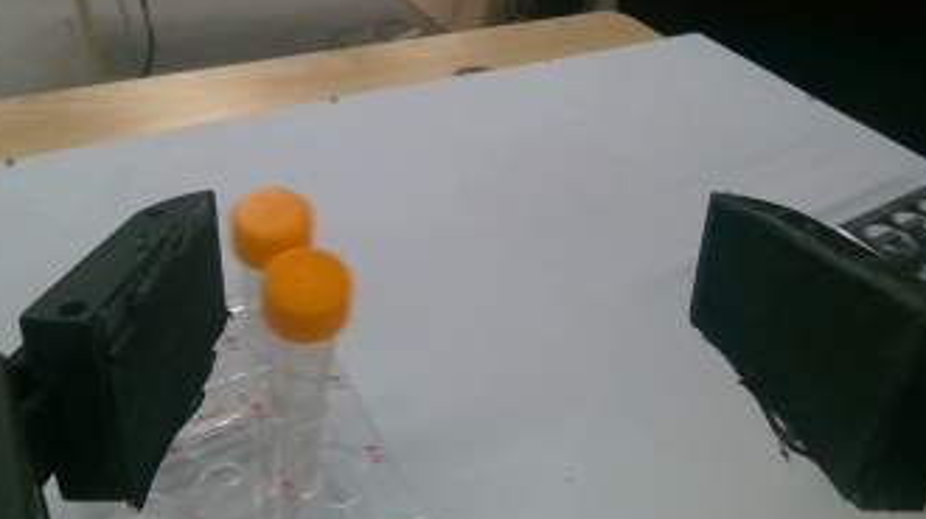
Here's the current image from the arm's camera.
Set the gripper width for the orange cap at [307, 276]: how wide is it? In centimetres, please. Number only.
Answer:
1.9
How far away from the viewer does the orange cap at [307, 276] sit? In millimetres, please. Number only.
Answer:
139
